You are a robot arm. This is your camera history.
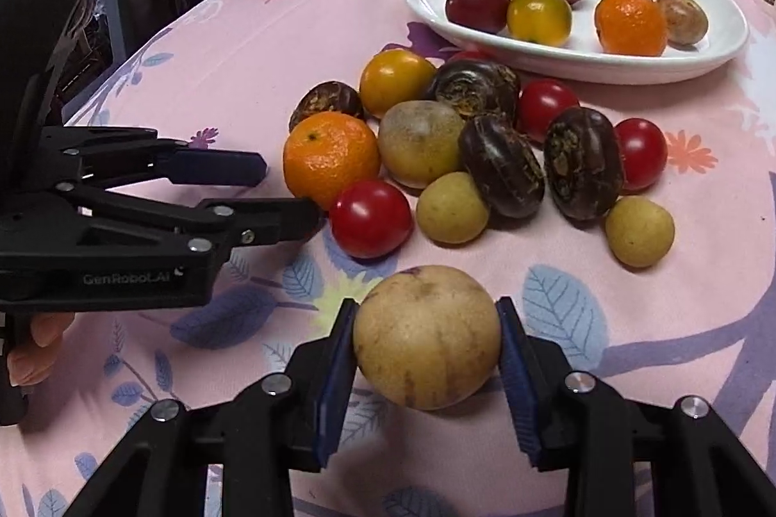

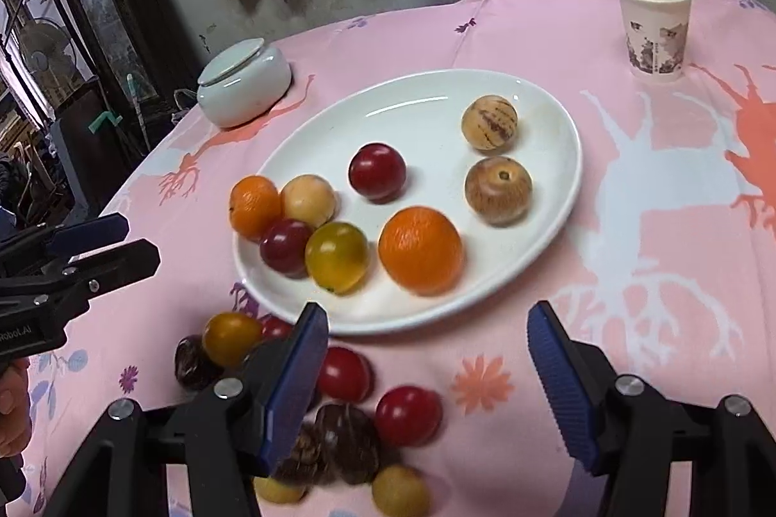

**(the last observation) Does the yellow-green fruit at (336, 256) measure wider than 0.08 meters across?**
no

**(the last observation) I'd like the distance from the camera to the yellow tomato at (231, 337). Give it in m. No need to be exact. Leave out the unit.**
0.21

